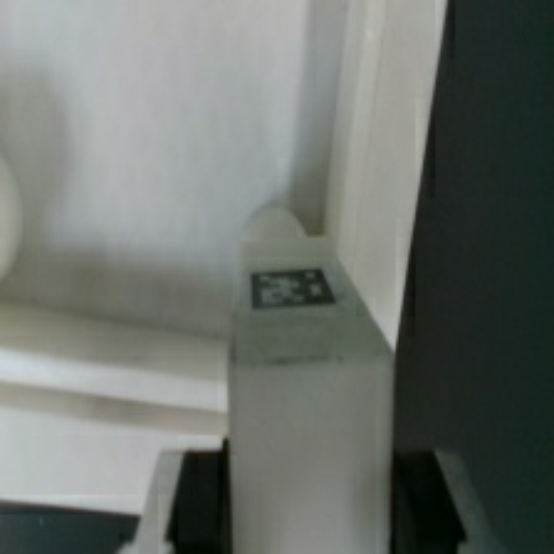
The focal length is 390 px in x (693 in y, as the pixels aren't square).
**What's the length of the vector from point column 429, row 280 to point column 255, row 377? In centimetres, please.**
13.1 centimetres

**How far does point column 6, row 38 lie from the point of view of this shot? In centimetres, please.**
14.1 centimetres from the camera.

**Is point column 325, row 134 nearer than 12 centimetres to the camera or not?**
Nope.

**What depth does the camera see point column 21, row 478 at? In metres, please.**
Roughly 0.142 metres.

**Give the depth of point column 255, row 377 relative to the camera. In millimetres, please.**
Depth: 68 millimetres.

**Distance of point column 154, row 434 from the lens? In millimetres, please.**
It's roughly 145 millimetres from the lens.

